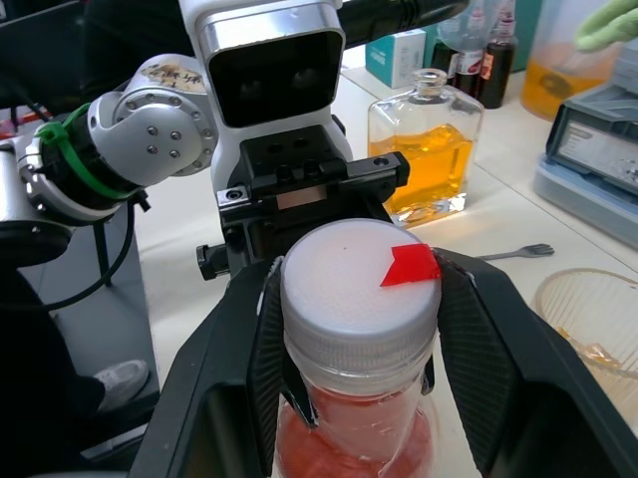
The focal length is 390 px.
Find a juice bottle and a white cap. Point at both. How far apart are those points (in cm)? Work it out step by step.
Juice bottle: pixel (431, 123), depth ~ 33.7 cm
White cap: pixel (357, 336), depth ~ 7.6 cm
Gap across the image ~ 14.7 cm
Depth gap = 33.7 - 7.6 = 26.1 cm
Distance = sqrt(gap across the image**2 + depth gap**2) = sqrt(14.7**2 + 26.1**2) = 30.0 cm
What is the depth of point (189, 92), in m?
0.20
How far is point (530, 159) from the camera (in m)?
0.47
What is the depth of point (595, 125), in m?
0.36
